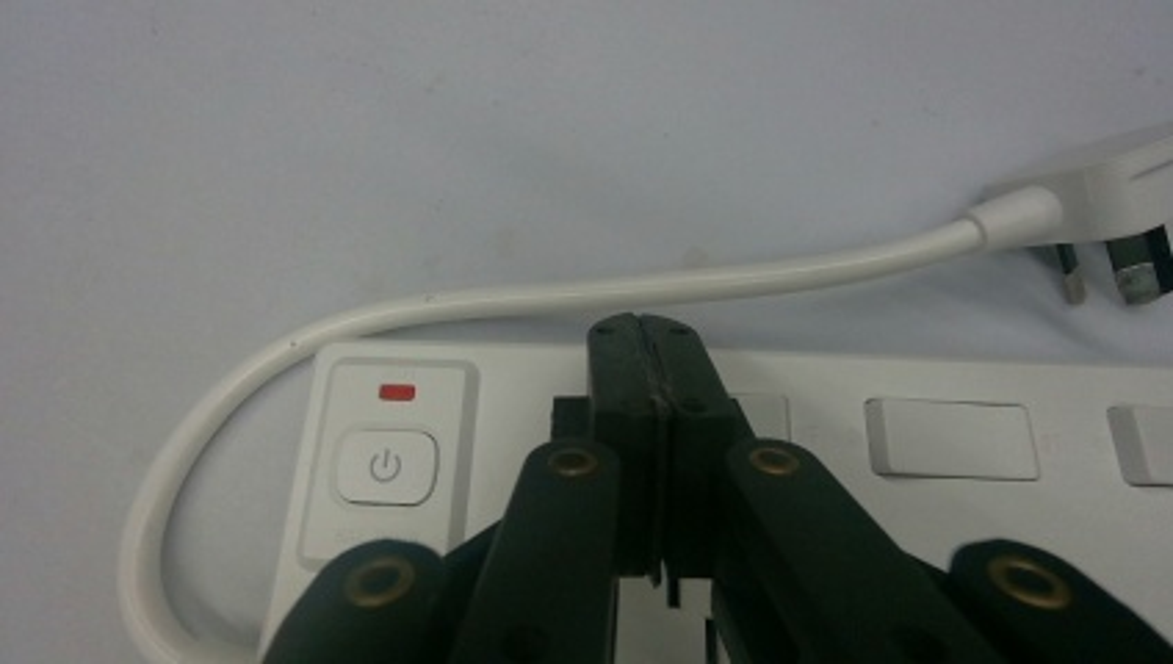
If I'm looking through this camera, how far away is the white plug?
roughly 11.8 centimetres

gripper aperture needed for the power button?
roughly 1.8 centimetres

